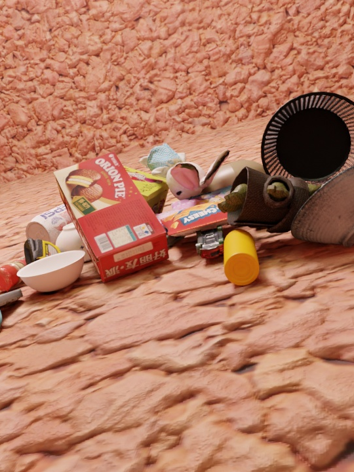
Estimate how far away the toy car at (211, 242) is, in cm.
88.9
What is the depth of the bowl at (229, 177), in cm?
120.7
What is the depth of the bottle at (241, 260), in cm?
79.7
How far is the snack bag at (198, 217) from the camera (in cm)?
97.3
